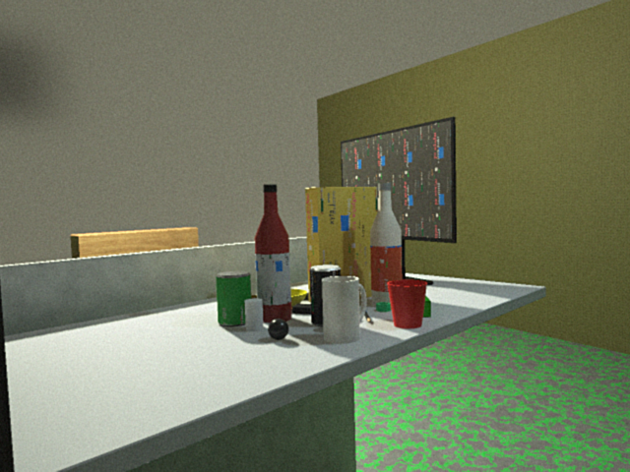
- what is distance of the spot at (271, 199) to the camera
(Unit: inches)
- 42 inches
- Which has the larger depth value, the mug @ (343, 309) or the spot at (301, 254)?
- the spot at (301, 254)
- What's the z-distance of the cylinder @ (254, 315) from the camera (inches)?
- 39 inches
